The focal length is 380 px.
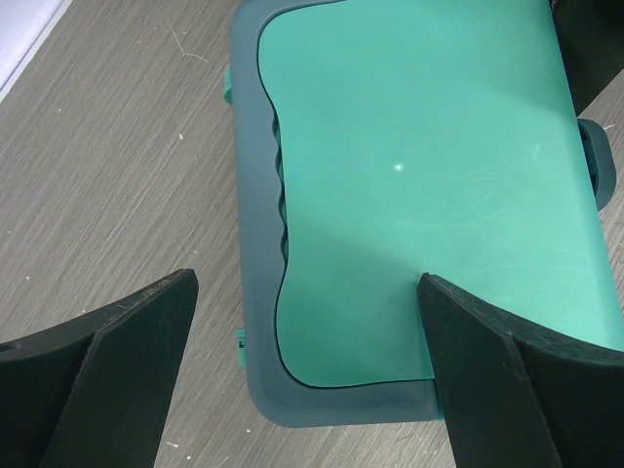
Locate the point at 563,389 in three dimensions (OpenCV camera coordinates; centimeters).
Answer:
(4.3, 2.6, 6.5)

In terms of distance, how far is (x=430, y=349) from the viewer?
13.4 centimetres

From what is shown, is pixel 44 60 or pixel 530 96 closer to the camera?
pixel 530 96

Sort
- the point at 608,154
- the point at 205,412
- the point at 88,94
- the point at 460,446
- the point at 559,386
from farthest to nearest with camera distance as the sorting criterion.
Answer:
the point at 88,94, the point at 205,412, the point at 608,154, the point at 460,446, the point at 559,386

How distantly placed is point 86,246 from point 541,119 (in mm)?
375

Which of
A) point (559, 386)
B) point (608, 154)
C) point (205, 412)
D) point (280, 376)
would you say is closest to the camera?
point (559, 386)

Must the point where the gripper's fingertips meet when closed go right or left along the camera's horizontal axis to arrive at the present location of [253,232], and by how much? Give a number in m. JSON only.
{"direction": "left", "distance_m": 0.023}

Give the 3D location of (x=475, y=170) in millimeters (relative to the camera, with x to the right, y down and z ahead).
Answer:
(67, -27, 156)

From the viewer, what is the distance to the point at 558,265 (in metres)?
0.144

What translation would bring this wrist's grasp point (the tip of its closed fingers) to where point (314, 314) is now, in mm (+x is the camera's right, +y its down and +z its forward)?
(3, 15, 4)

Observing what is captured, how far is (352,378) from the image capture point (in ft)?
0.486

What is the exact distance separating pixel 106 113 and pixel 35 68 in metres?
0.111

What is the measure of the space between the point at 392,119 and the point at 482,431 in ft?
0.402

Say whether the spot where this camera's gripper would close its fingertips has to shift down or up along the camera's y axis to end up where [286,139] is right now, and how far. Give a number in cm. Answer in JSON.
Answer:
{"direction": "up", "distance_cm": 6.0}

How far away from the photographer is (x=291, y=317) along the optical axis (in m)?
0.153

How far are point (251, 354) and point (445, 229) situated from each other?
3.63 inches

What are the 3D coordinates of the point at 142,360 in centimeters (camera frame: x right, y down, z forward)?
(-4.6, 3.4, 10.2)

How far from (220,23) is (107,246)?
24.2 centimetres

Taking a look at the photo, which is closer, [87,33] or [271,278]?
[271,278]

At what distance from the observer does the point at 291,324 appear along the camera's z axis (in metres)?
0.153

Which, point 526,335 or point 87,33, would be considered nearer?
point 526,335

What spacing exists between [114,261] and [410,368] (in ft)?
0.997

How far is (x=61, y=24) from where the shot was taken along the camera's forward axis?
412mm

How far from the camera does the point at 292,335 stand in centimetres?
15.2

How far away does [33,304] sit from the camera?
1.182 feet

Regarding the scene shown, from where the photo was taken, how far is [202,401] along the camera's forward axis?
316 millimetres

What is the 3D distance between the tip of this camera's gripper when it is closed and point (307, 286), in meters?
0.008
